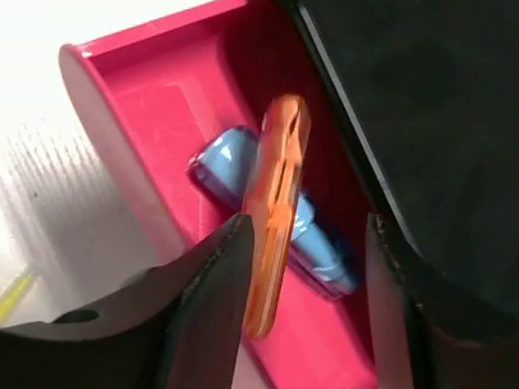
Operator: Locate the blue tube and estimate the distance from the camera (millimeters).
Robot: x=220, y=163, 183mm
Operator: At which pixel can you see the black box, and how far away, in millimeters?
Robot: x=470, y=86, 205mm
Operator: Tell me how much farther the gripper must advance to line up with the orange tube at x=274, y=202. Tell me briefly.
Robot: 12mm more.
